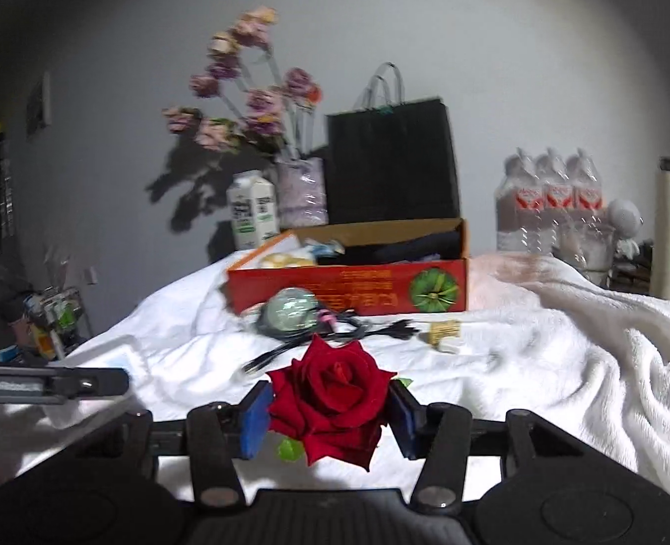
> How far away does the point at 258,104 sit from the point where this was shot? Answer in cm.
65.4
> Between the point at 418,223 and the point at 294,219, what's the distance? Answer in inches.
11.3
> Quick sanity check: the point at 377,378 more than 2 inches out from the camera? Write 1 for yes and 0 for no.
1
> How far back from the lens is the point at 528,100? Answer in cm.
62.0
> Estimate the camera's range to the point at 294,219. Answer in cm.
79.1
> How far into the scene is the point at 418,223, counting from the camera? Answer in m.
0.622
